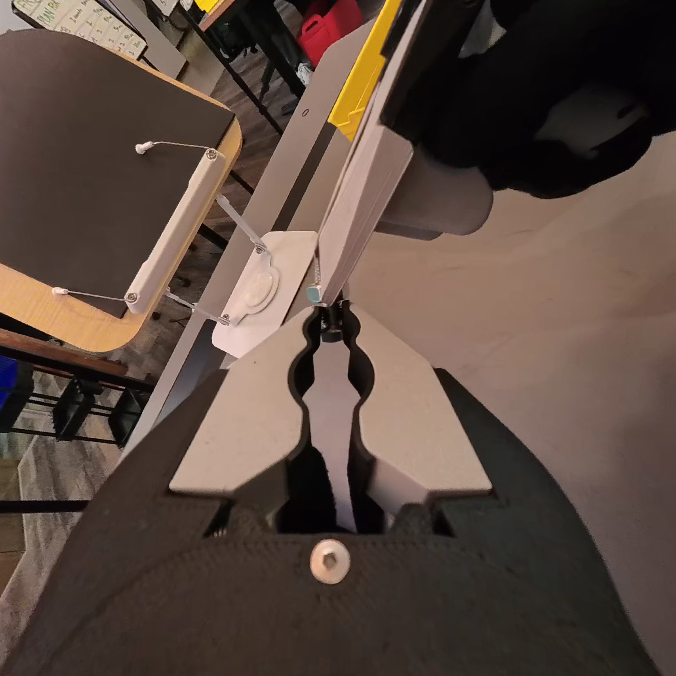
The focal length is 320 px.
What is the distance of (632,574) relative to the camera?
188mm

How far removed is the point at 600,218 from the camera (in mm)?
269

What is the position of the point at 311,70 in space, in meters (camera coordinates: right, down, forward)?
(-0.205, -2.025, 2.427)

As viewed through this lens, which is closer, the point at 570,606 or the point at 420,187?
the point at 570,606

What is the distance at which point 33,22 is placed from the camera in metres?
1.043

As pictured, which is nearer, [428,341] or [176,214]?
[428,341]

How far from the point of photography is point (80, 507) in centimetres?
148.3

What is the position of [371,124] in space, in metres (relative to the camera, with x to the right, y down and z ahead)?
(0.011, -0.073, 0.109)

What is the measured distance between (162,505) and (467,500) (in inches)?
2.28

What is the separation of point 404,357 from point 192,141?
0.424 meters

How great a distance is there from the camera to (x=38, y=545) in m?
2.268

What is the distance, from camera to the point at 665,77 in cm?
11.3

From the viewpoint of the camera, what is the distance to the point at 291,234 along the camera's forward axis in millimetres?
534

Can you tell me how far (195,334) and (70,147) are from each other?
32.5 centimetres

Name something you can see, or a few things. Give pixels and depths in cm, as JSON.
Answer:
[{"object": "yellow bin", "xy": [360, 79], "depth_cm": 40.7}, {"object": "grey table", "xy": [529, 371], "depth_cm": 25.8}, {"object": "hex nut", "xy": [314, 293], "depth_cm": 13.7}, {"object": "tilted board", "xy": [76, 166], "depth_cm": 37.5}, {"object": "steel bolt", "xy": [330, 324], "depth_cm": 13.9}]

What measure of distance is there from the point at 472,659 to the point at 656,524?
0.236 meters

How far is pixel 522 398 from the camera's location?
9.98 inches

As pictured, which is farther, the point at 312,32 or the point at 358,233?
the point at 312,32
